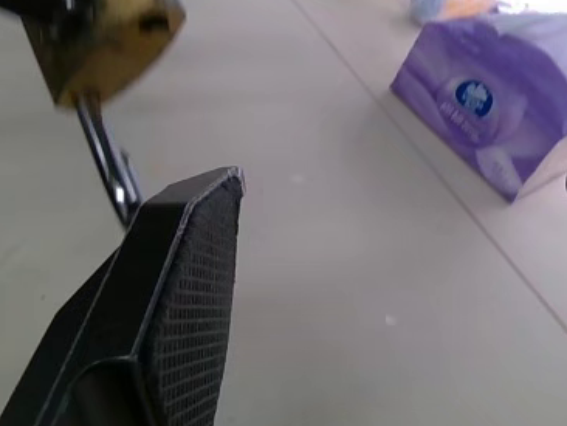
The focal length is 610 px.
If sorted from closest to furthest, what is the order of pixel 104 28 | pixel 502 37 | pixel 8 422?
pixel 8 422 → pixel 104 28 → pixel 502 37

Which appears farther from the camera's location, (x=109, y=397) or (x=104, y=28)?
(x=104, y=28)

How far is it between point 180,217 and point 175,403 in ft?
0.071

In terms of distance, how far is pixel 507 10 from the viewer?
418 millimetres

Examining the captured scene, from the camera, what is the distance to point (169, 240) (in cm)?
7.3

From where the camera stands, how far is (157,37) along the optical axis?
11.0 cm

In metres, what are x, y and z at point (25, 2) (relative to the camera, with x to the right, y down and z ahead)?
(-0.042, -0.035, 0.101)

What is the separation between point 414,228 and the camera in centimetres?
32.1

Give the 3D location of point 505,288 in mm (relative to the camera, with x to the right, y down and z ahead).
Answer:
(115, 39, 312)

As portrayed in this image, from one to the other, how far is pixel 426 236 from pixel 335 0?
0.729 ft

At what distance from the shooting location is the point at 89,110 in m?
0.121

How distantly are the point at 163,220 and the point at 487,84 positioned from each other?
0.311 meters

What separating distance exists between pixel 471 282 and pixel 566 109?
112 millimetres

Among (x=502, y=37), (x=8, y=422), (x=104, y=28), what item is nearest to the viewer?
(x=8, y=422)

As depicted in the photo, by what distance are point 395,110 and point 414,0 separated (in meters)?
0.127

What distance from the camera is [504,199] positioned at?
0.373m

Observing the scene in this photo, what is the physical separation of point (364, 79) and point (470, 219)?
117 mm

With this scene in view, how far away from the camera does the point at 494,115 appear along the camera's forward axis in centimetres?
35.4

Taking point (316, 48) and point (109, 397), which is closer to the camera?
point (109, 397)

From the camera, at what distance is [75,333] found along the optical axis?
64mm

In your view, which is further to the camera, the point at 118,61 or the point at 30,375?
the point at 118,61

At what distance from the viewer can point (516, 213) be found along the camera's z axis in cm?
36.6

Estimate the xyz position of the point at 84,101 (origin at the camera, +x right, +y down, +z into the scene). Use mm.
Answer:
(-37, -21, 115)
